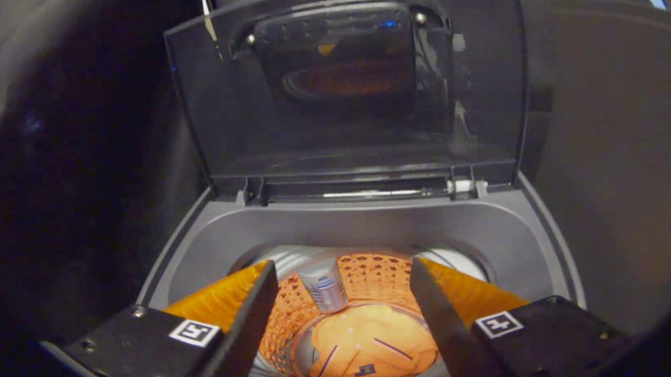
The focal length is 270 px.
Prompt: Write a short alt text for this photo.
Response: A gripper with two orange-lined fingers reaches toward an open top-loading machine with an orange basket inside.

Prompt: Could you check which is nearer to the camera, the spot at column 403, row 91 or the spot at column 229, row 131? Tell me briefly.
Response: The spot at column 403, row 91, I think.

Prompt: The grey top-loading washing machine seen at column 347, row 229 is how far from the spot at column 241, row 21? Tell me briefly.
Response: 0.233 m or so.

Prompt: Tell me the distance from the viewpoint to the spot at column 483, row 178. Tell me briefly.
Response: Roughly 0.237 m.

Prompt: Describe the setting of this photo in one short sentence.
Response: The view looks down into what appears to be a grey top-loading washing machine with its lid raised.

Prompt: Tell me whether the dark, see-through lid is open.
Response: Yes, it's open.

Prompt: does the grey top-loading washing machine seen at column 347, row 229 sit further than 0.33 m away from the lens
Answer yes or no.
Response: No

